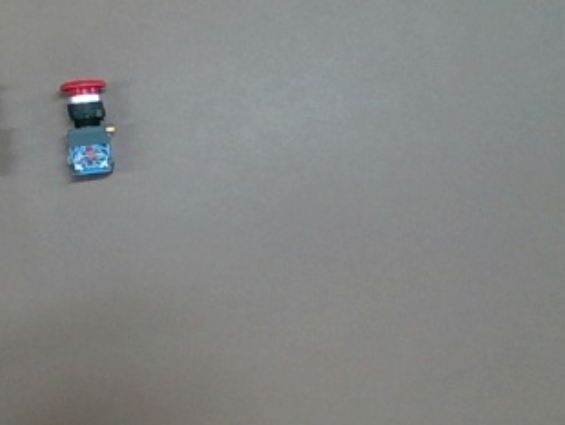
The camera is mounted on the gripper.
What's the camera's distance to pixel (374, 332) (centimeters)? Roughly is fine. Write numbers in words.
sixty-four centimetres
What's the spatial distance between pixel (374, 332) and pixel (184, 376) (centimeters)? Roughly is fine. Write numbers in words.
seventeen centimetres
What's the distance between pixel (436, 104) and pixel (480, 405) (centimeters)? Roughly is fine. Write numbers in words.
twenty-seven centimetres
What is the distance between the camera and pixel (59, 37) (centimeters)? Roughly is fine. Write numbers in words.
fifty-eight centimetres
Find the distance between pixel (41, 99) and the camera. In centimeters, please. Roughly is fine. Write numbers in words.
fifty-eight centimetres
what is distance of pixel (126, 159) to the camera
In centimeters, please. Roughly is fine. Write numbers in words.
sixty centimetres
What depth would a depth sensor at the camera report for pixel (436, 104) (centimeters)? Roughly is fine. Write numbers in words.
sixty-four centimetres
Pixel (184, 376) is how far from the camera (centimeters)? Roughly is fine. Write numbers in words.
sixty-one centimetres
